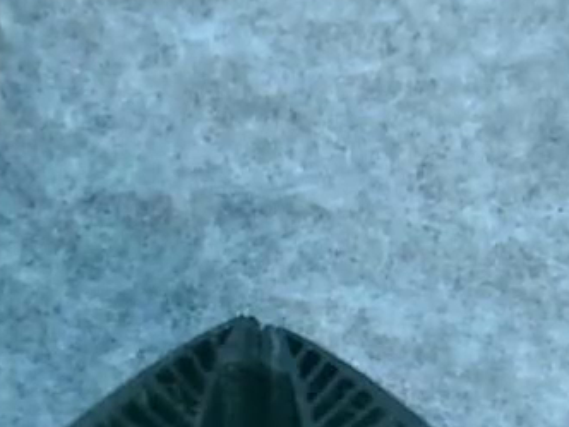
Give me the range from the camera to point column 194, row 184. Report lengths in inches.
About 5.3 in.
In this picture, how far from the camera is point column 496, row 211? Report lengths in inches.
Maybe 5.2 in.
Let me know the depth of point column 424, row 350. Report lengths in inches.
Its depth is about 5.1 in.
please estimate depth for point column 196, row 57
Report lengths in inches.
It's roughly 5.4 in from the lens.
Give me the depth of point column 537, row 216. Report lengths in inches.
Approximately 5.2 in.
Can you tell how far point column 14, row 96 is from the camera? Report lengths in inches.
Maybe 5.3 in.
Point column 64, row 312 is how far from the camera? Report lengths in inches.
Roughly 5.2 in from the viewpoint.
